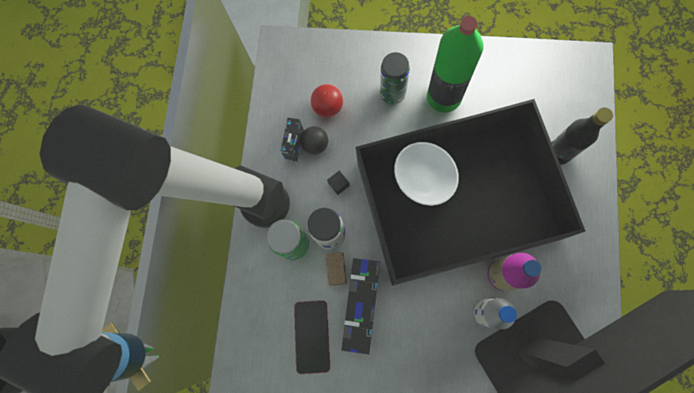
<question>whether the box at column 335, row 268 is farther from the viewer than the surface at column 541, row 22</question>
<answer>no</answer>
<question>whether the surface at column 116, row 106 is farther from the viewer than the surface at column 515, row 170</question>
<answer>yes</answer>
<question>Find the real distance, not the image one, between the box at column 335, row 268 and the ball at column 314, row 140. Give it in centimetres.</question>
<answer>29.5 cm</answer>
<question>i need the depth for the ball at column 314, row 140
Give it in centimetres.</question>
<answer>110.2 cm</answer>
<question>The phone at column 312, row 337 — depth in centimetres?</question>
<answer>106.1 cm</answer>
